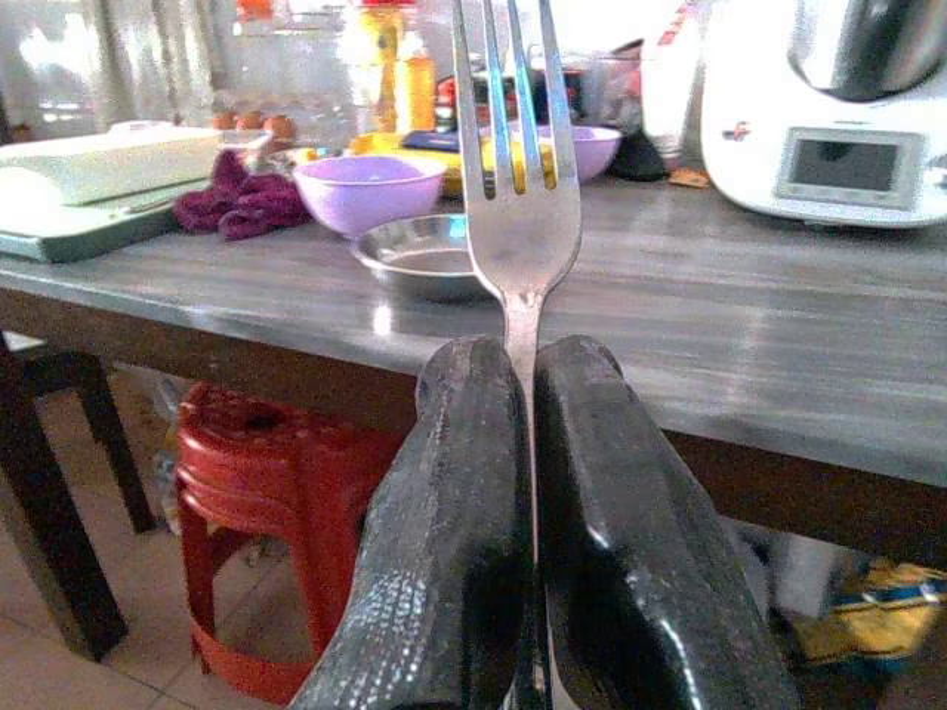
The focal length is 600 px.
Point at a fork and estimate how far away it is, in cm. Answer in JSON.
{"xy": [524, 228], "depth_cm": 11.8}
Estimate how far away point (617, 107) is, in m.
0.861
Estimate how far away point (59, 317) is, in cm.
50.8
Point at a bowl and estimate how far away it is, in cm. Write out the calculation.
Pixel: (352, 193)
Edge pixels: (303, 202), (440, 186)
Span in pixels = √((440 − 303)² + (202 − 186)²) = 138 px
Real span ≈ 12.6 cm
Distance from the camera = focal length × real span ÷ span in pixels = 600 × 12.6 ÷ 138 = 54.8 cm
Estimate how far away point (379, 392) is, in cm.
39.3
